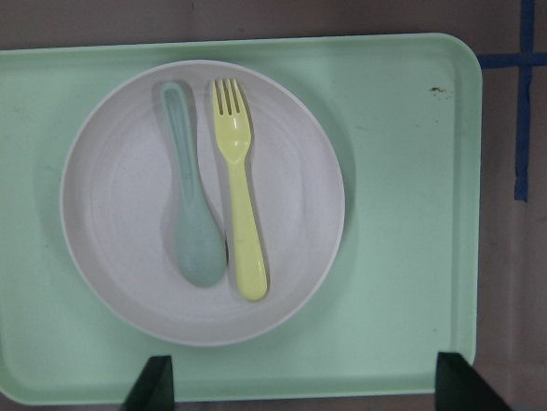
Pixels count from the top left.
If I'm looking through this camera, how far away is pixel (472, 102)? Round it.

Estimated at 12 inches.

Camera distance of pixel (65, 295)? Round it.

It's roughly 13 inches from the lens.

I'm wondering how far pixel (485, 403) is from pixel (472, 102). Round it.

Around 10 inches.

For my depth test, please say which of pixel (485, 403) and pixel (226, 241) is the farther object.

Looks like pixel (226, 241).

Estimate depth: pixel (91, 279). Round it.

Maybe 12 inches.

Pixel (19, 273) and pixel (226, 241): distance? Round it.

Just about 6 inches.

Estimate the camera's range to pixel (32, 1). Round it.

The depth is 12 inches.

